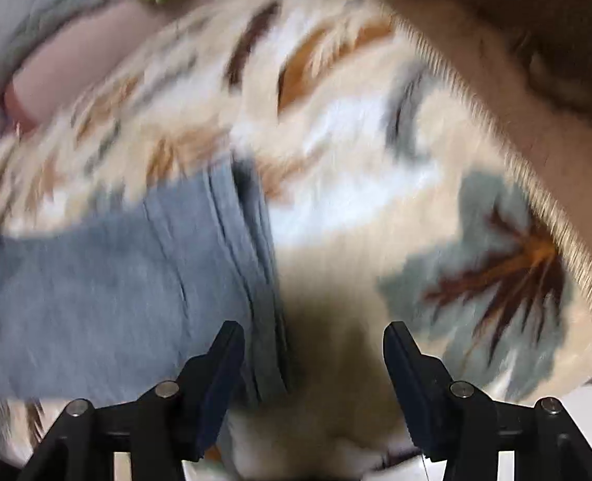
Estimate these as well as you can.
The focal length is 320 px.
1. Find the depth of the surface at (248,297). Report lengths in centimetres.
18.7 cm
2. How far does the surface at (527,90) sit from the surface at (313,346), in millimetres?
261 mm
